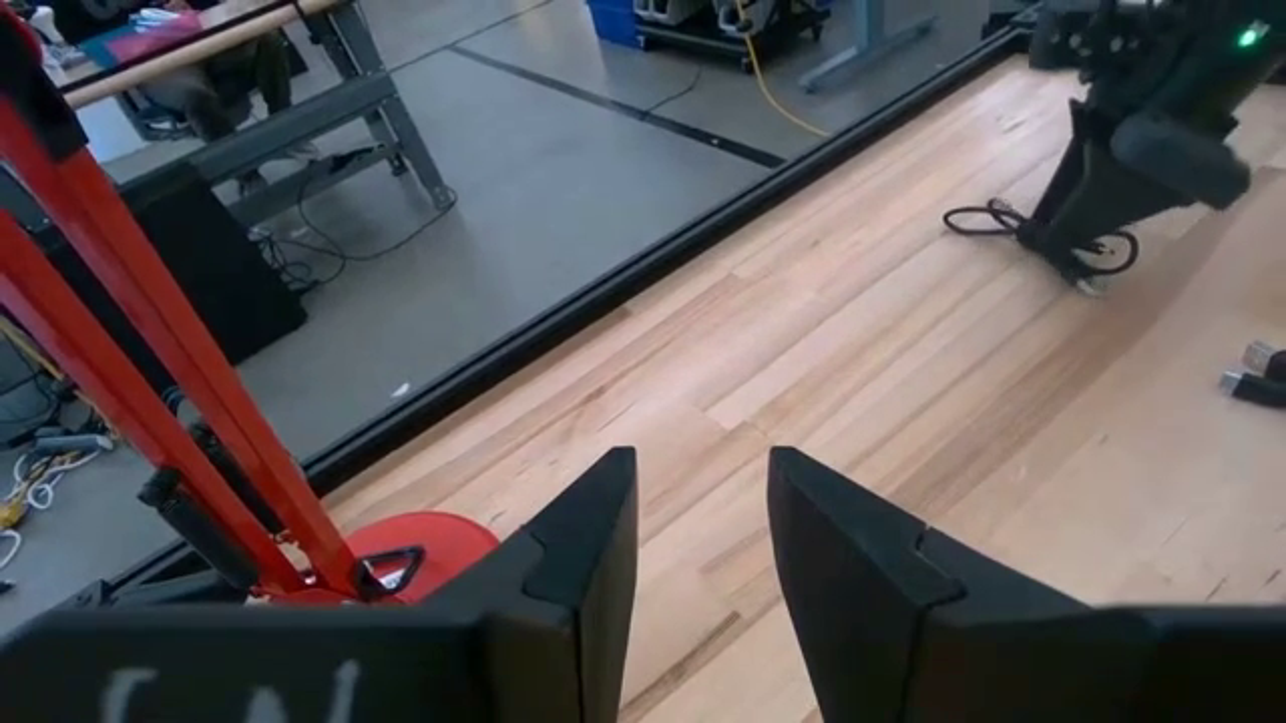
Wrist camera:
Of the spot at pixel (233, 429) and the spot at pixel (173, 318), the spot at pixel (233, 429) is lower.
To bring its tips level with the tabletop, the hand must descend twenty-one centimetres.
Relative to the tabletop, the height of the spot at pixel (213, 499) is fifteen centimetres.
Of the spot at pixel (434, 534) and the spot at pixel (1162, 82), the spot at pixel (434, 534) is lower.
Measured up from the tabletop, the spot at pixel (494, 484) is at zero centimetres.
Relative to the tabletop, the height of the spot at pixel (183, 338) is twenty-two centimetres.
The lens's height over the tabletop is thirty centimetres.
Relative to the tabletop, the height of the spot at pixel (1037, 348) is zero centimetres.
